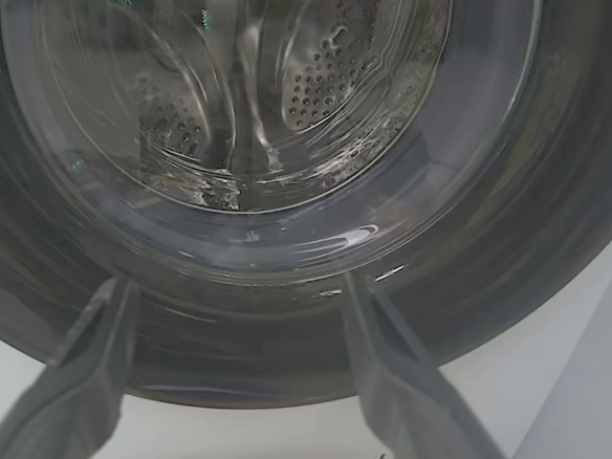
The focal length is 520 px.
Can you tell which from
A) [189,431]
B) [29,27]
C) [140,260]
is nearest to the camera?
[29,27]

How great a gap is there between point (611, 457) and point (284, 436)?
1.565 ft

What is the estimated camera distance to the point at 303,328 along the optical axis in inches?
14.40

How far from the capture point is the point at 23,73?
0.956 feet

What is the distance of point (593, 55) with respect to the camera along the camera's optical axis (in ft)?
1.011

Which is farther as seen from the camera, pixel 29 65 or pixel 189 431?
pixel 189 431

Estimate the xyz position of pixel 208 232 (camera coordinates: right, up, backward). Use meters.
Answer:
(-0.074, -0.003, -0.380)

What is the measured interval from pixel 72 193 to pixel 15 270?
61 mm

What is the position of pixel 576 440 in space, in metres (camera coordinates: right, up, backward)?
(0.361, -0.283, -0.695)

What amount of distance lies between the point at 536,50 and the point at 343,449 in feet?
1.262

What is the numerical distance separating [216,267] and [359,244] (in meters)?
0.108

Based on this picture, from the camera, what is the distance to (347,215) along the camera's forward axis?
0.396m

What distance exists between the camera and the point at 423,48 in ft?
1.179

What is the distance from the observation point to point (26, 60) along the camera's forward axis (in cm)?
29.0

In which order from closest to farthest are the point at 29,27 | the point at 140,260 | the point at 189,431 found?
the point at 29,27 < the point at 140,260 < the point at 189,431

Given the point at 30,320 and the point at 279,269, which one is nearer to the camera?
the point at 30,320

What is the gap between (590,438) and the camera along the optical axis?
702mm

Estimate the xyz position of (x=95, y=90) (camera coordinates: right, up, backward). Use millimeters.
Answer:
(-135, 89, -323)

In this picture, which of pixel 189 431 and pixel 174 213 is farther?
pixel 189 431

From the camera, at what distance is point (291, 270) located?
380 millimetres

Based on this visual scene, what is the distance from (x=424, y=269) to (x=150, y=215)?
19.9 cm

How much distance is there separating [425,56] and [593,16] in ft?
0.330

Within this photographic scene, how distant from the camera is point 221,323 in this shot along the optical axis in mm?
358
